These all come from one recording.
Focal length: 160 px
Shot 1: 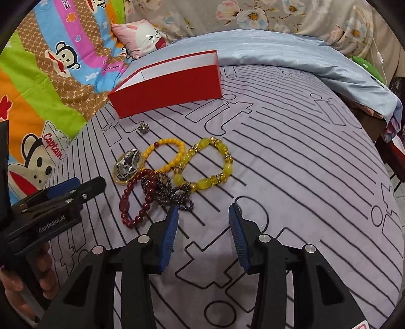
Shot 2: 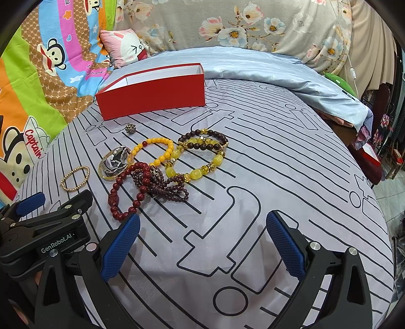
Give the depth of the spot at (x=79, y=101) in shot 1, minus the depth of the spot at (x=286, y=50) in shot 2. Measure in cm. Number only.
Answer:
-40.4
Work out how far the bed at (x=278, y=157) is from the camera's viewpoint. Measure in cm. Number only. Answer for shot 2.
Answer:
18.3
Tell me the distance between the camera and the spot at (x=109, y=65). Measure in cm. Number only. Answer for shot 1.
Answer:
57.1
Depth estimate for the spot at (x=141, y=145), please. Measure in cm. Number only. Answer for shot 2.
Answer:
20.7
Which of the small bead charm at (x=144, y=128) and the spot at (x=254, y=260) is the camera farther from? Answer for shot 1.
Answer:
small bead charm at (x=144, y=128)
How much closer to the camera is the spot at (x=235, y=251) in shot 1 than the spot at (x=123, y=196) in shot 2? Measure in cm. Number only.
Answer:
4.2
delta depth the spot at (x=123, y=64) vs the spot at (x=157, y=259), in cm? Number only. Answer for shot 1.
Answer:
51.7
